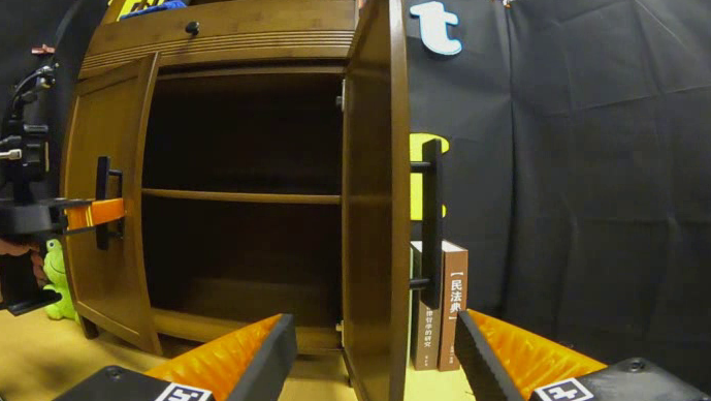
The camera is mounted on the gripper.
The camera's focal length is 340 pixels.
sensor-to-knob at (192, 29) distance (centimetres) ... 45.6
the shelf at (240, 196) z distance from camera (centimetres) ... 48.0
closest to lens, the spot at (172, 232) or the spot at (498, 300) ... spot at (172, 232)
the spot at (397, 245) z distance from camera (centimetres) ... 19.9
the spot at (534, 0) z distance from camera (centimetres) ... 98.9
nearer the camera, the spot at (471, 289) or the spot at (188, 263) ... spot at (188, 263)
